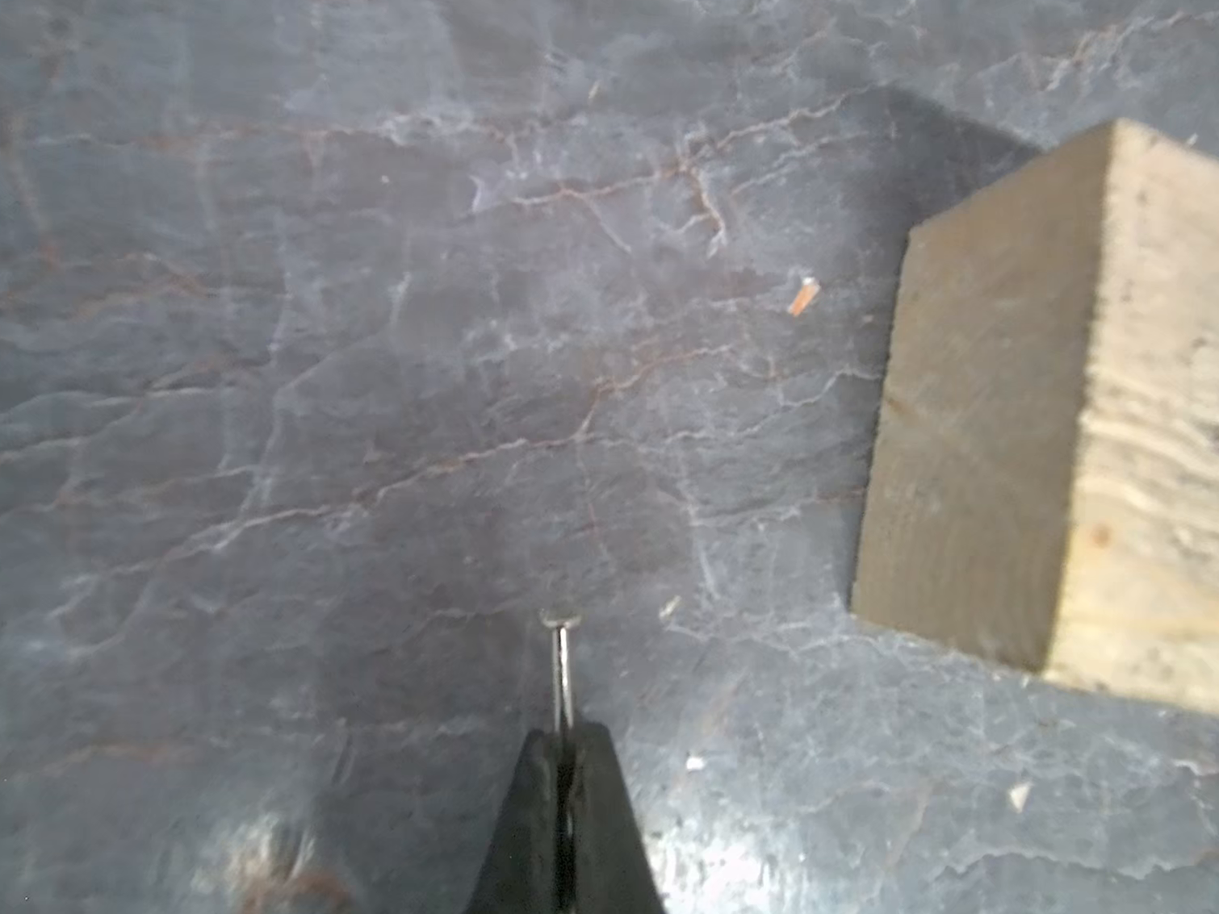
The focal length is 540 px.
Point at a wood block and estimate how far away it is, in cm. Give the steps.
Pixel: (1113, 335)
Edge pixels: (1088, 688), (1171, 141)
Size in pixels = √((1171 - 1088)² + (688 - 141)²) = 553 px
True size ≈ 7.8 cm
Distance from the camera = focal length · true size / size in pixels = 540 · 7.8 / 553 = 7.6 cm
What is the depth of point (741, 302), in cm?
10.9
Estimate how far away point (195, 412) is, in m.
0.088
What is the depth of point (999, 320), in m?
0.093
